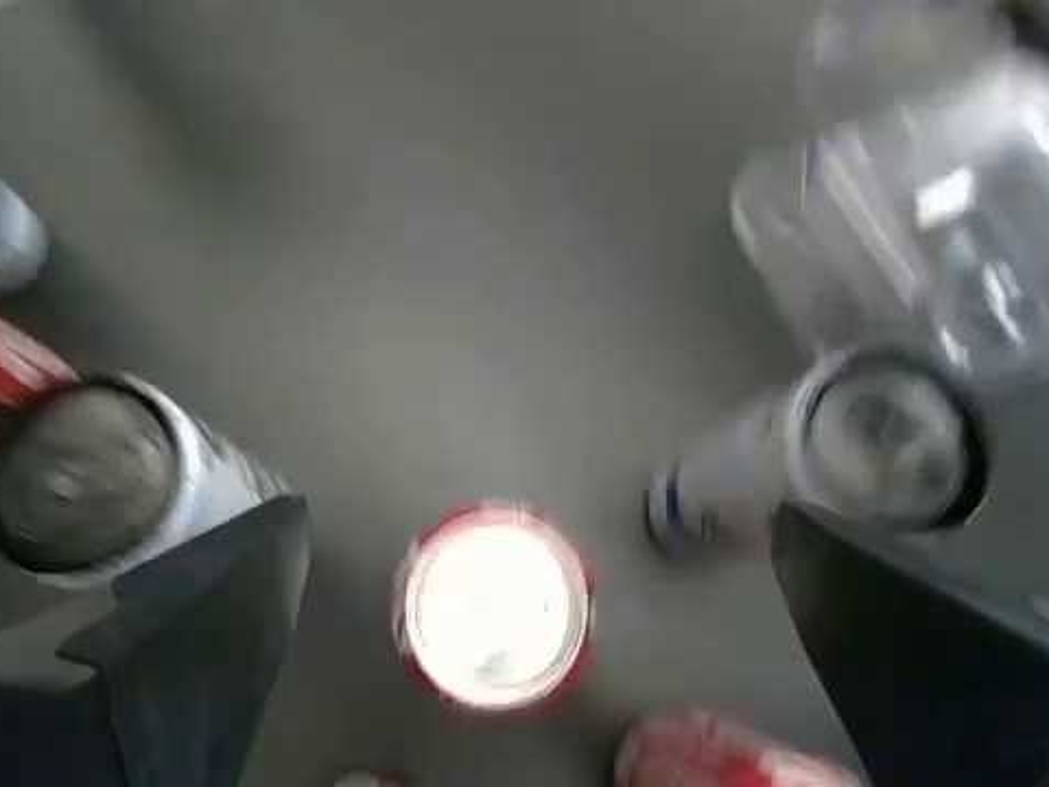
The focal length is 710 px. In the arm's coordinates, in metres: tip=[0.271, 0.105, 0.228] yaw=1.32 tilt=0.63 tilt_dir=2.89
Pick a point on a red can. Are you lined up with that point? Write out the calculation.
Red can: at (492, 608)
Where the gripper would land if lowered straight down: (511, 552)
Error right in the picture ≈ -0.006 m
Error up in the picture ≈ -0.016 m
Picture right, in the arm's axes = (cos(yaw), sin(yaw)) = (cos(1.32), sin(1.32)) = (0.248, 0.969)
Picture up, in the arm's axes = (-sin(yaw), cos(yaw)) = (-0.969, 0.248)
Move = error right · picture right + error up · picture up = -0.006 · (0.248, 0.969) + (-0.016) · (-0.969, 0.248) = (0.014, -0.010) m
Goal = tip + move = (0.271, 0.105) + (0.014, -0.010) = (0.285, 0.095) m
Length of the move = √(0.014² + (-0.010)²) = 0.017 m
Lined up (within 0.02 m)? 0.017 < 0.02, so yes
